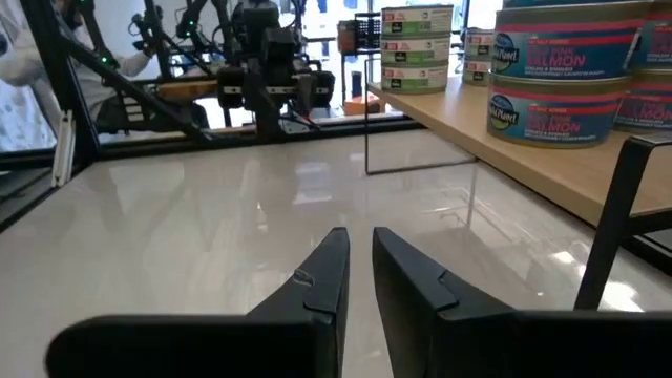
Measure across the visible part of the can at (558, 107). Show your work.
Real size ≈ 4.2 cm
Opposite edges: (558, 147), (559, 81)
Size in the image = √((559 − 558)² + (147 − 81)²) = 66 px
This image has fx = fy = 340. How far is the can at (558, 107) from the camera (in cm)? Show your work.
Depth = focal length × real size ÷ size in the image = 340 × 4.2 ÷ 66 = 21.6 cm
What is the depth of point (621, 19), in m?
0.193
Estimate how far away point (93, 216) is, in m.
0.477
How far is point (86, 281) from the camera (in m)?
0.350
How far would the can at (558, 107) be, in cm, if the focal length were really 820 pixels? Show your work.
Depth = focal length × real size ÷ size in the image = 820 × 4.2 ÷ 66 = 52.2 cm
